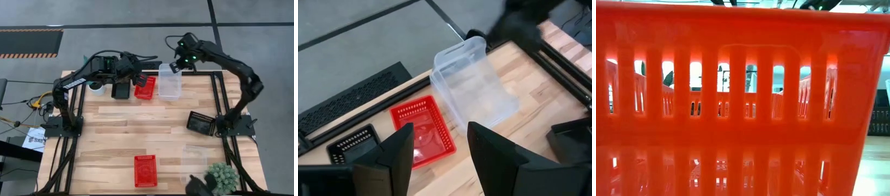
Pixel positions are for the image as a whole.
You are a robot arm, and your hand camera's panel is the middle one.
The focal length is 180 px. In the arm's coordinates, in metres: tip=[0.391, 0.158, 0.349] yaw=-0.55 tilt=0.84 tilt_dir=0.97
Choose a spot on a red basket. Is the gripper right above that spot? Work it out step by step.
Red basket: at (422, 130)
Where the gripper would land: (422, 177)
Error right in the picture ≈ 0.002 m
Error up in the picture ≈ 0.111 m
Picture right, in the arm's axes = (cos(yaw), sin(yaw)) = (cos(-0.55), sin(-0.55)) = (0.853, -0.523)
Picture up, in the arm's axes = (-sin(yaw), cos(yaw)) = (0.523, 0.853)
Move = error right × picture right + error up × picture up = 0.002 × (0.853, -0.523) + 0.111 × (0.523, 0.853) = (0.060, 0.094) m
New position = tip + move = (0.391, 0.158) + (0.060, 0.094) = (0.451, 0.252) m
Length of the move = √(0.060² + 0.094²) = 0.112 m
Lined up (within 0.02 m)? 0.112 ≥ 0.02, so no
